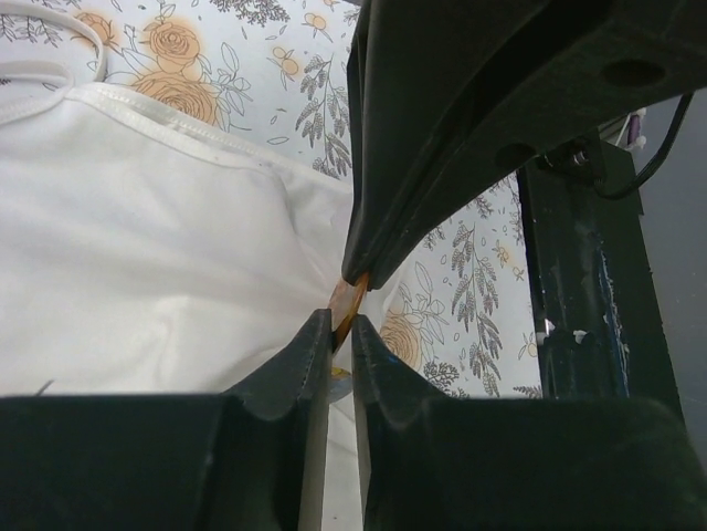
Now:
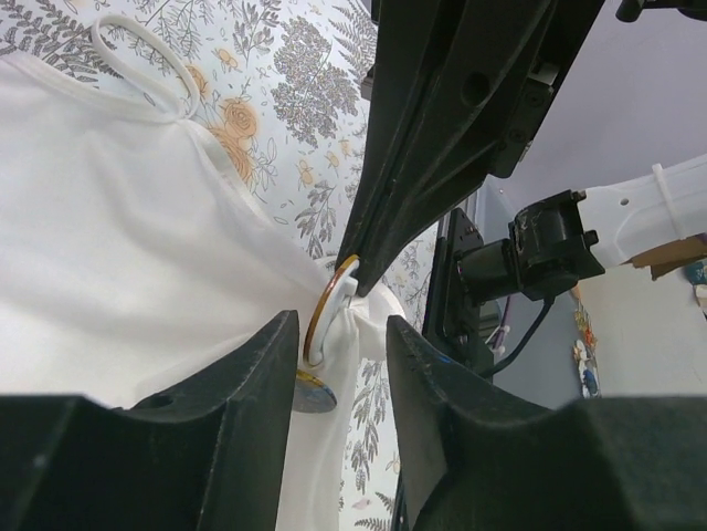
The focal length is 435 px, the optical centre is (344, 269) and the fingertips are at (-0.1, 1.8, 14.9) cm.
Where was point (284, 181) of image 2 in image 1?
[262, 89]
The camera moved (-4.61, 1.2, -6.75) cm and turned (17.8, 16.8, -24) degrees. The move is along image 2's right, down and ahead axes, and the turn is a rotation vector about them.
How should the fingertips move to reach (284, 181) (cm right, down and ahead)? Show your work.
Same point in image 1: (262, 89)
Lens distortion: small
Without the rotation = (262, 89) rotated by (-17.8, -16.8, 24) degrees = (190, 180)
Shift in x = 190 - 284 = -94 px
Pixels from centre = 190 - 344 = -154 px
Depth = (focal length * move right - pixels from centre * move ahead) / shift = (435 * (-4.61) - (-154) * (-6.75)) / (-94) = (-2005.35 - 1039.5) / (-94) = -3044.85 / (-94) = 32.4 cm
Right of the camera = (x - centre x) * depth / focal length = (284 - 344) * 32.4 / 435 = -4.5 cm
Down from the camera = (y - centre y) * depth / focal length = (181 - 269) * 32.4 / 435 = -6.6 cm
Offset = (right, down, depth) - fingertips = (-4.5, -6.6, 32.4) - (-0.1, 1.8, 14.9) = (-4.4, -8.4, 17.5) cm
Between the fingers? no
